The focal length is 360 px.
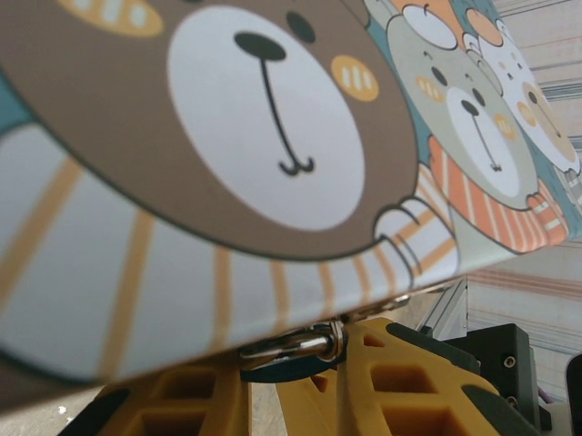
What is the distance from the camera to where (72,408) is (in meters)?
0.139

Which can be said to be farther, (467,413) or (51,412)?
(51,412)

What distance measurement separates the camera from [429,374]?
0.066 metres

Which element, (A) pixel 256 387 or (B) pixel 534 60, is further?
(B) pixel 534 60

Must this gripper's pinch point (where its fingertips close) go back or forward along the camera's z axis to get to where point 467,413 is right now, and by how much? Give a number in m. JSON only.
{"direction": "back", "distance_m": 0.039}

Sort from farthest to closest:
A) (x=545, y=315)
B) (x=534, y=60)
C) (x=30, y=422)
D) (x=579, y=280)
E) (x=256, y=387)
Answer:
(x=545, y=315) → (x=579, y=280) → (x=534, y=60) → (x=256, y=387) → (x=30, y=422)

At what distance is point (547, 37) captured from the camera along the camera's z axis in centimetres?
45.8

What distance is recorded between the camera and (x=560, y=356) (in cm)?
59.3

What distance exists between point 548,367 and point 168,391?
75.9 cm

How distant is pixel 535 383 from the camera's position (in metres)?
0.144

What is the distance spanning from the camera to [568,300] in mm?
556

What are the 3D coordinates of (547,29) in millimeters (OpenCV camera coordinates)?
(338, -242, 455)

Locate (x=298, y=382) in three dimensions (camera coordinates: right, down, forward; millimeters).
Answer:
(4, 56, 119)

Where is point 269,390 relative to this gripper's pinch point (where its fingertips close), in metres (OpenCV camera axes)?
(-0.013, 0.081, 0.138)

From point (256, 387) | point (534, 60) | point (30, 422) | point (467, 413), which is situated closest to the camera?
point (467, 413)

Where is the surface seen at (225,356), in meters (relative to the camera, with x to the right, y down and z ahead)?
(-0.013, 0.030, 0.076)

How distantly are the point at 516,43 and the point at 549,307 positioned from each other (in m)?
0.415

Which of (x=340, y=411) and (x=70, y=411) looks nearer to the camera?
(x=340, y=411)

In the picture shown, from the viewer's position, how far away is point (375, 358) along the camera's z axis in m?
0.073

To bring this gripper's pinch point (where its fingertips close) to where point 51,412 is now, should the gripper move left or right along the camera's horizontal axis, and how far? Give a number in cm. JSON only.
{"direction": "left", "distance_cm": 9.0}

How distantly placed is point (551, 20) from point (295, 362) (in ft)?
1.897

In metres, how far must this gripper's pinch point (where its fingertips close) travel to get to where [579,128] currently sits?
0.563

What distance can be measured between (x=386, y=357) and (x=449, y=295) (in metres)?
0.551

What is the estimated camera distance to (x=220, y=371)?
7.0cm

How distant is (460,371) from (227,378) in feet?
0.147

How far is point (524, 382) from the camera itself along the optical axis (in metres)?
0.139

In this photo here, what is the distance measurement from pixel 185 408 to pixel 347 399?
0.091ft
